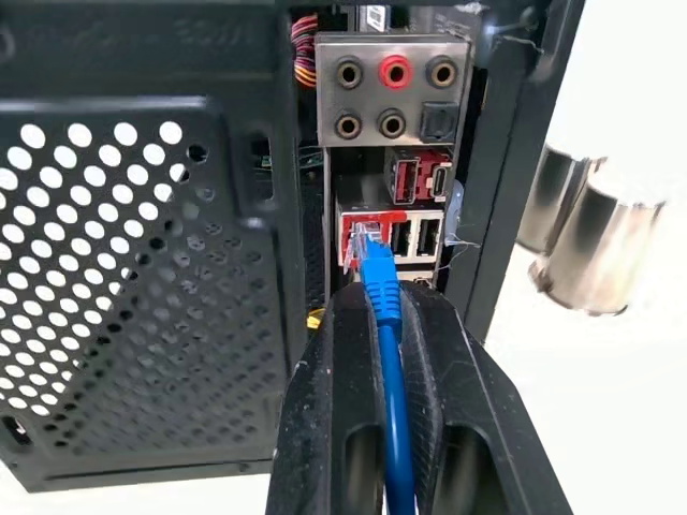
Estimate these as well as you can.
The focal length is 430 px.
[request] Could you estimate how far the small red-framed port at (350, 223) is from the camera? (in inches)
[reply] about 4.9 inches
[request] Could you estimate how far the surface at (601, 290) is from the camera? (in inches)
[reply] about 11.2 inches
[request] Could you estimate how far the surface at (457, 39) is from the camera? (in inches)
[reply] about 4.1 inches
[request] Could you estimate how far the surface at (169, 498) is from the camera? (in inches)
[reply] about 7.4 inches
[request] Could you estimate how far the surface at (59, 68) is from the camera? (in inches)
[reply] about 3.7 inches
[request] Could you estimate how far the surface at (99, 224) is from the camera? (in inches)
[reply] about 4.6 inches
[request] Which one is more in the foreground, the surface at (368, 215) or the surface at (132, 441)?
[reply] the surface at (368, 215)
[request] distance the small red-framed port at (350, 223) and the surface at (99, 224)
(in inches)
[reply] about 2.8 inches
